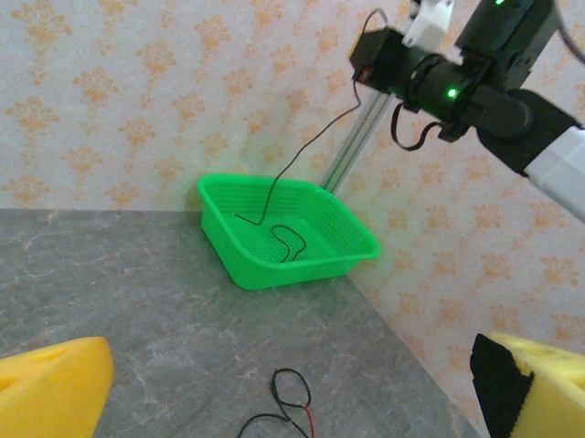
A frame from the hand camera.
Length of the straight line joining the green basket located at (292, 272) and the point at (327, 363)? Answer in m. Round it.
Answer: 0.16m
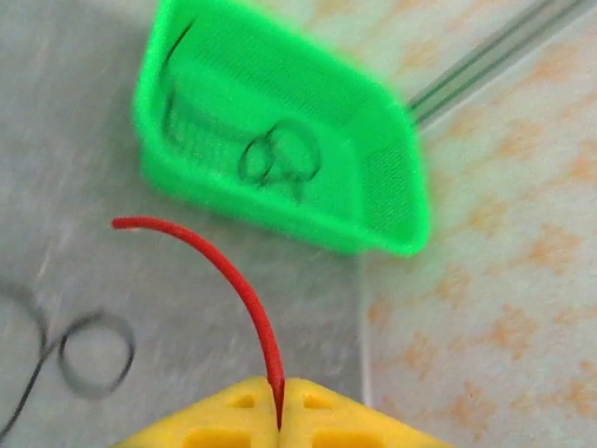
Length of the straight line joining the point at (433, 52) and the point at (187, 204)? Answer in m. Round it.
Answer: 0.38m
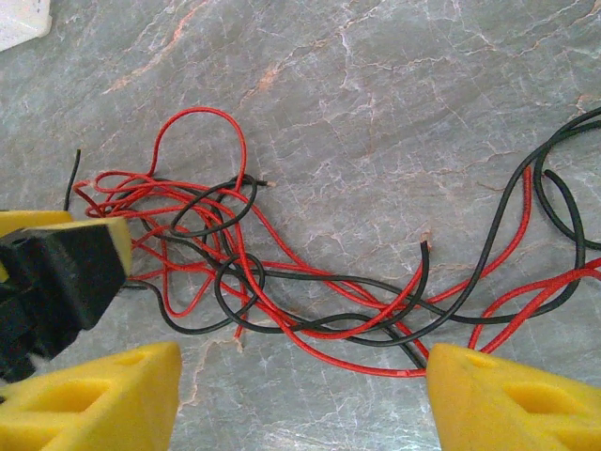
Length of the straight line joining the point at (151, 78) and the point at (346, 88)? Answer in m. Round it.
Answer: 0.19m
